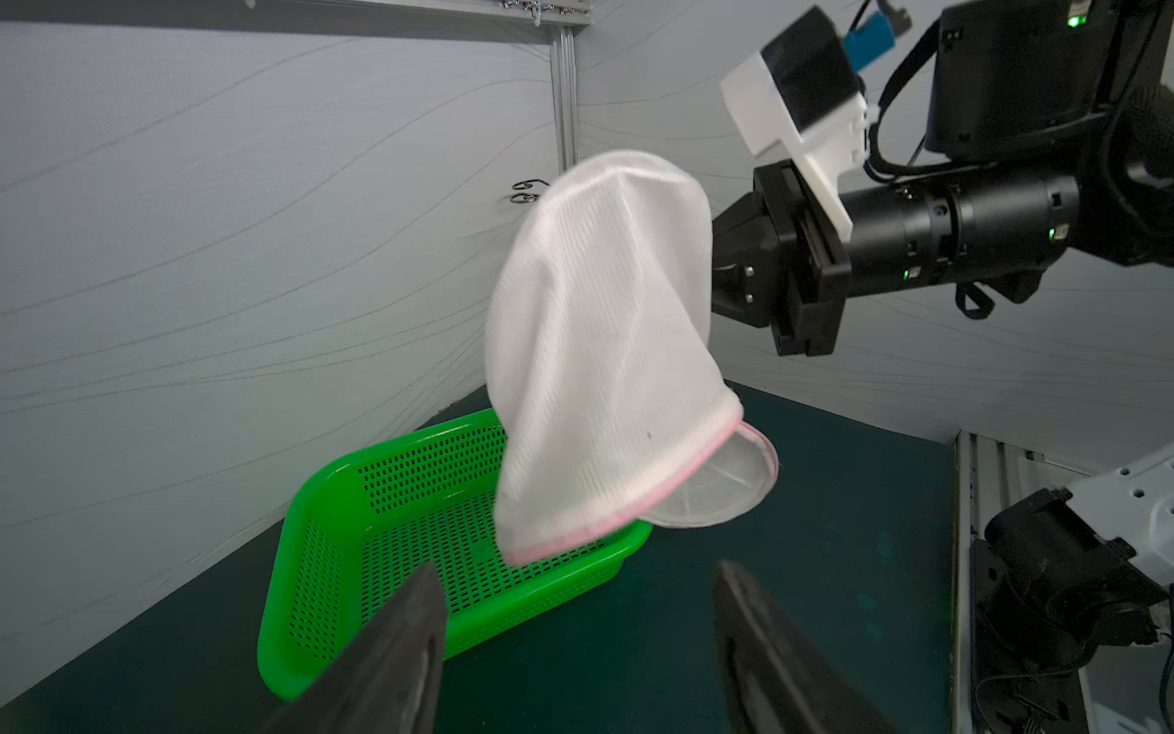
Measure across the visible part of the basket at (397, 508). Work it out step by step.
True size ≈ 24.3 cm
Edge pixels: (401, 437), (471, 647)
Apparent size = √((471 − 401)² + (647 − 437)²) = 221 px
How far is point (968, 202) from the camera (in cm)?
19.7
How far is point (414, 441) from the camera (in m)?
0.525
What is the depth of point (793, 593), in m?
0.441
